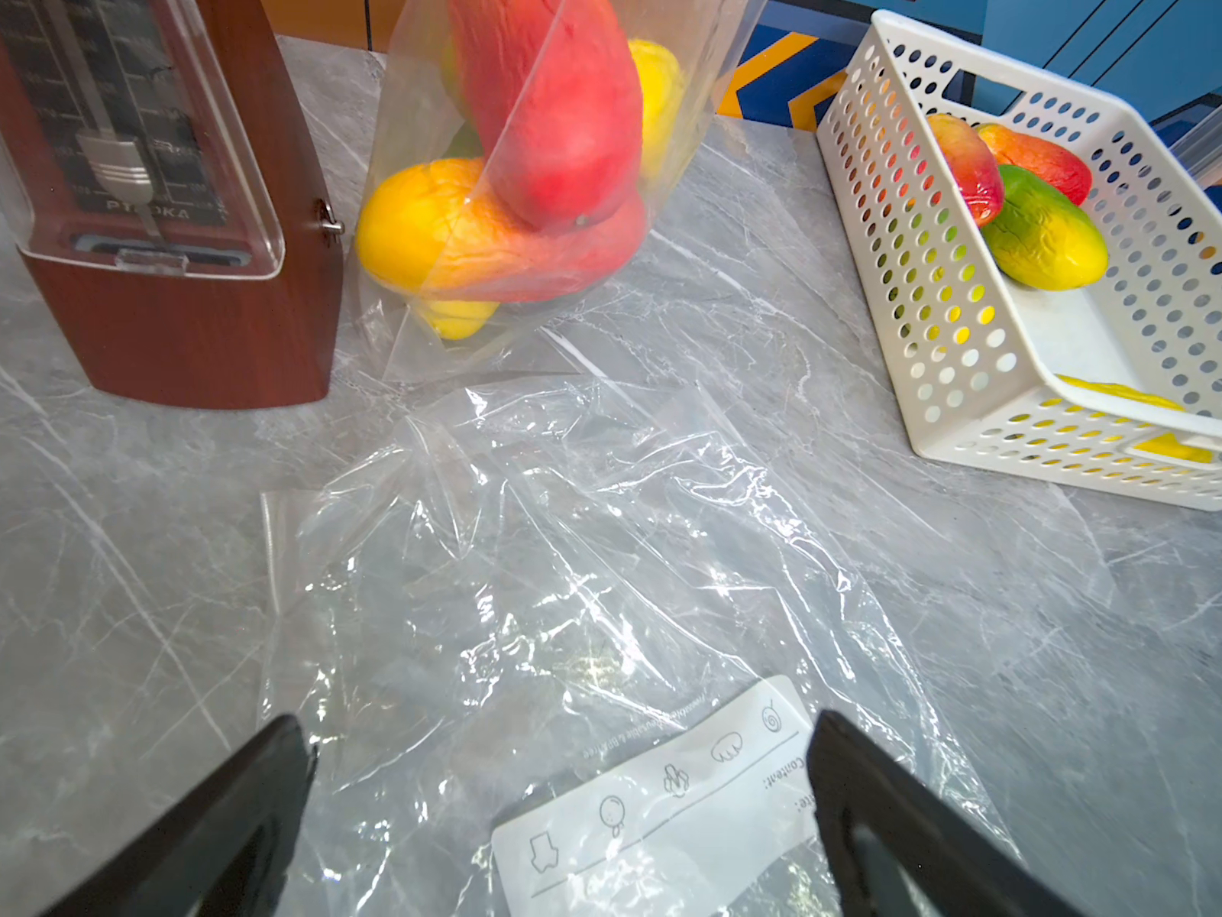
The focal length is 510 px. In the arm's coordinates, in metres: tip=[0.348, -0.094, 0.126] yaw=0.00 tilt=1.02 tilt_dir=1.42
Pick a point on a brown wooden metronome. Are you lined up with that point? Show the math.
Brown wooden metronome: at (130, 112)
Spot straight below the gripper: (489, 756)
Offset right in the image ≈ -0.123 m
Offset up in the image ≈ 0.145 m
Image right, in the arm's axes = (cos(yaw), sin(yaw)) = (cos(0.00), sin(0.00)) = (1.000, 0.000)
Image up, in the arm's axes = (-sin(yaw), cos(yaw)) = (0.000, 1.000)
Move = offset right × image right + offset up × image up = -0.123 × (1.000, 0.000) + 0.145 × (0.000, 1.000) = (-0.123, 0.145) m
New position = tip + move = (0.348, -0.094) + (-0.123, 0.145) = (0.225, 0.051) m
Length of the move = √((-0.123)² + 0.145²) = 0.190 m
Lined up (within 0.02 m)? 0.190 ≥ 0.02, so no
